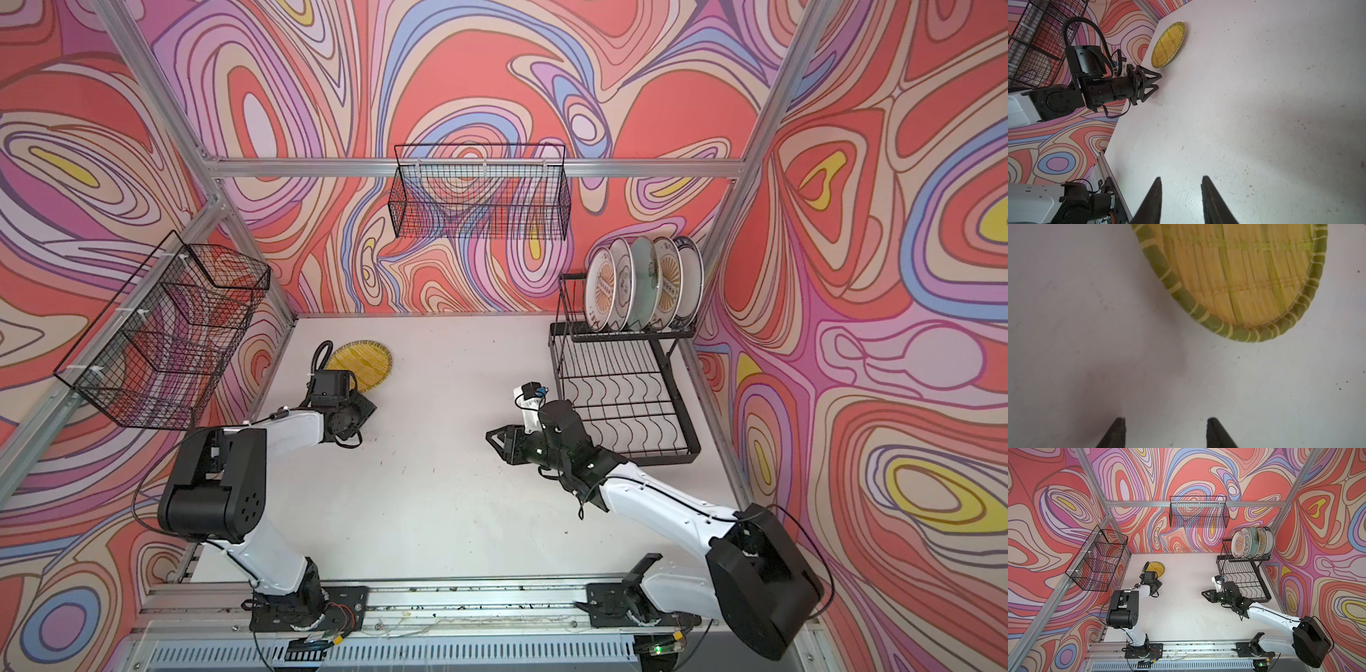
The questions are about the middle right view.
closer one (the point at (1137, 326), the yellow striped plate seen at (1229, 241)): the point at (1137, 326)
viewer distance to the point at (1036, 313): 0.074 m
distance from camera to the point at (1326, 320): 0.224 m
